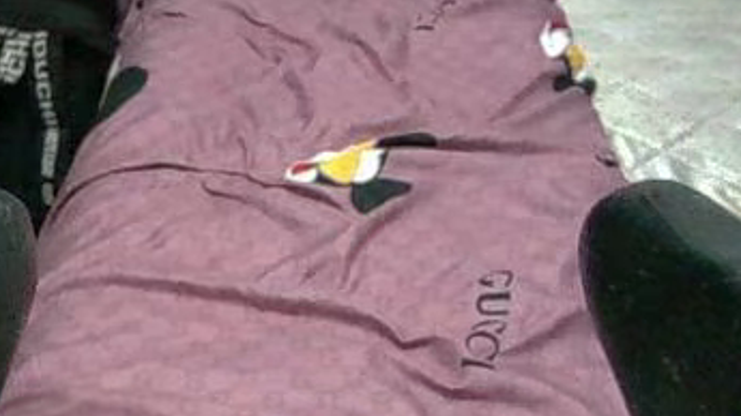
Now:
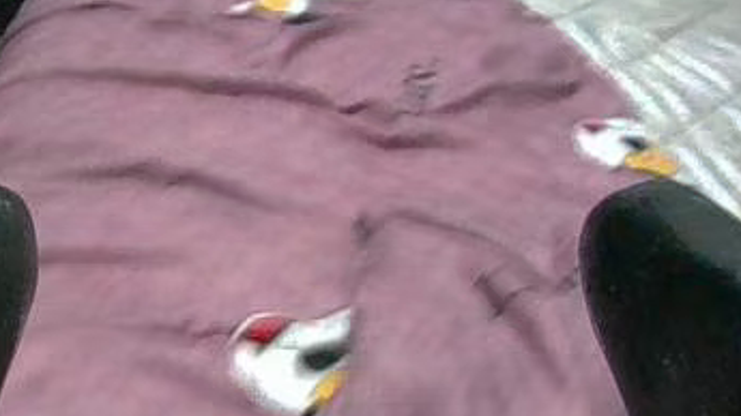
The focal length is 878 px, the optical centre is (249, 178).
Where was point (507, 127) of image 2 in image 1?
[587, 371]
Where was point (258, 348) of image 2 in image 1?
out of view
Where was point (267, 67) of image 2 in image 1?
[329, 272]
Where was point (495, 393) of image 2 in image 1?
out of view
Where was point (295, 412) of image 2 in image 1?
out of view
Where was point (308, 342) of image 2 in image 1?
out of view
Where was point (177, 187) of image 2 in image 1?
out of view
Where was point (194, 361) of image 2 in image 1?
out of view
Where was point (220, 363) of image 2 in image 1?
out of view
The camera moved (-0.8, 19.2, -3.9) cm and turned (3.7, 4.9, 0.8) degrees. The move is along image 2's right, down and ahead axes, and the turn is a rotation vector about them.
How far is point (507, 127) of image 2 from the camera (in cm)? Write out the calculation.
In image 1: (587, 371)
Lens distortion: small
With the camera's turn undone = (587, 371) rotated by (-3.7, -4.9, -0.8) degrees = (511, 421)
Disparity in y = 421 - 127 = 294 px
Pixels from centre = 421 - 178 = 243 px
Depth = (focal length * move down - pixels from centre * move ahead) / disparity = (878 * 19.2 - 243 * (-3.9)) / 294 = (16857.6 - (-947.7)) / 294 = 17805.3 / 294 = 60.6 cm
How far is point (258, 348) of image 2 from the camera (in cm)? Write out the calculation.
In image 1: out of view, so can't triangulate
Estimated depth ≈ 40.2 cm
